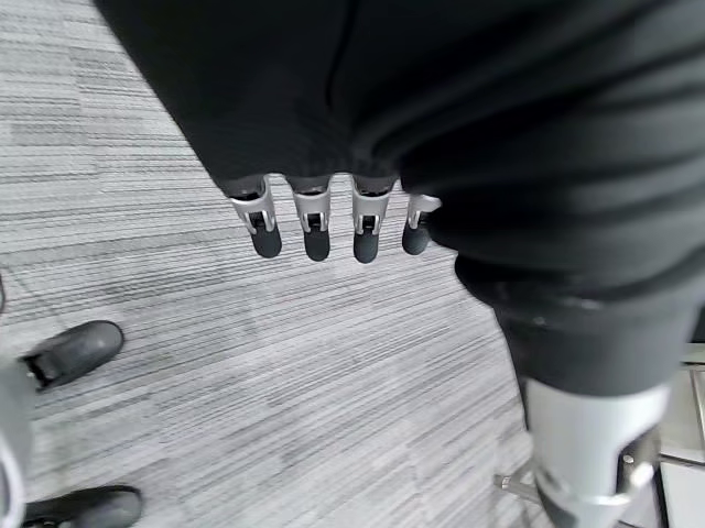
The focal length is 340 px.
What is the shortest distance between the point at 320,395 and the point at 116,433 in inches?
12.88

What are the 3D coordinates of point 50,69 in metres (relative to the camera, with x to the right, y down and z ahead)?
(-0.446, -0.311, 0.488)

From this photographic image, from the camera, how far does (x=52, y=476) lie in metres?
0.47

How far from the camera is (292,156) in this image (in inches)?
3.36

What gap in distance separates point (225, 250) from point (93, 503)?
16.38 inches

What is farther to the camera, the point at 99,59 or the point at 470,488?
the point at 470,488

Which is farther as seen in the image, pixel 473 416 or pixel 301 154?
pixel 473 416

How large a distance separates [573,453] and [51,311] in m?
0.62

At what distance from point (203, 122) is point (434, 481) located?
952mm

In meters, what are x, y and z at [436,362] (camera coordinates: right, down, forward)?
(0.194, 0.196, 0.862)

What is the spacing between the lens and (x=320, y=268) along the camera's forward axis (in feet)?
2.25

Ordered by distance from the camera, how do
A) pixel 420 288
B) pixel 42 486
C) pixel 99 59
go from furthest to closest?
pixel 420 288 > pixel 99 59 > pixel 42 486

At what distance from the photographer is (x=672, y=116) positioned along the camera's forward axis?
0.04 metres

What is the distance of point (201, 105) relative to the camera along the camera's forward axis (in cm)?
6.8

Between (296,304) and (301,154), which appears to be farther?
(296,304)

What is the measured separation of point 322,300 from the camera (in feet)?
2.24

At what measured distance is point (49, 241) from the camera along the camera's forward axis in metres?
0.48

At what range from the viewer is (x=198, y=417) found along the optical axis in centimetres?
56.4

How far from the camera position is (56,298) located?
48.1cm

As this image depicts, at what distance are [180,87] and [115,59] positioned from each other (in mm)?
660

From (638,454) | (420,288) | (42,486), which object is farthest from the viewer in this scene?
(420,288)

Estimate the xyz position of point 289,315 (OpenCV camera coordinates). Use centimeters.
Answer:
(-13.3, 5.8, 64.7)

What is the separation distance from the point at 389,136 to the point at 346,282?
65.3 cm
